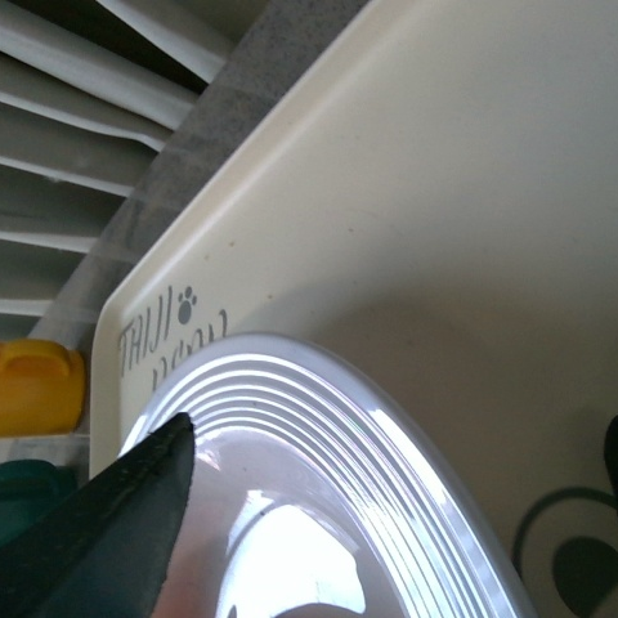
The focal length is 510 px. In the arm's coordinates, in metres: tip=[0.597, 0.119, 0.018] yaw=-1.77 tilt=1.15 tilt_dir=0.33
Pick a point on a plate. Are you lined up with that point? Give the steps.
Plate: pixel (304, 547)
Spot straight below the gripper: (398, 429)
Gap right in the picture ≈ -0.073 m
Gap up in the picture ≈ -0.025 m
Picture right, in the arm's axes = (cos(yaw), sin(yaw)) = (cos(-1.77), sin(-1.77)) = (-0.198, -0.980)
Picture up, in the arm's axes = (-sin(yaw), cos(yaw)) = (0.980, -0.198)
Move = gap right × picture right + gap up × picture up = -0.073 × (-0.198, -0.980) + (-0.025) × (0.980, -0.198) = (-0.010, 0.076) m
Goal = tip + move = (0.597, 0.119) + (-0.010, 0.076) = (0.587, 0.195) m
Distance to move = √((-0.010)² + 0.076²) = 0.077 m
Lined up (within 0.02 m)? 0.077 ≥ 0.02, so no
